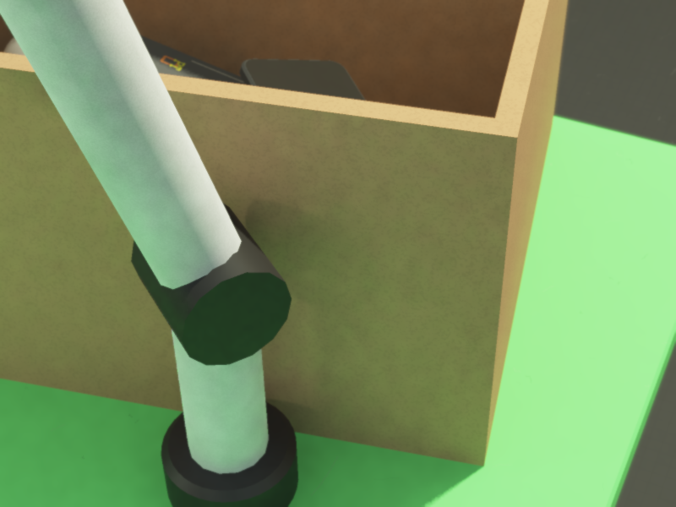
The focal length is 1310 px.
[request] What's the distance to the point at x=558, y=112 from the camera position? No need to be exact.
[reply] 247 centimetres
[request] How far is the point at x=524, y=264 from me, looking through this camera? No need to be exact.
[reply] 80 centimetres
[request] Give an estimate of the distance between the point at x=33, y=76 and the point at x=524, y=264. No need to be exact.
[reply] 34 centimetres
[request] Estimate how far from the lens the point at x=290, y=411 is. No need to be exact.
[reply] 70 centimetres
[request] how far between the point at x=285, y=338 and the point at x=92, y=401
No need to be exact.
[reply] 13 centimetres
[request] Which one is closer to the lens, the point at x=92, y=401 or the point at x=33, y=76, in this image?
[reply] The point at x=33, y=76
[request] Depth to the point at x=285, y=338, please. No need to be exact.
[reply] 66 centimetres
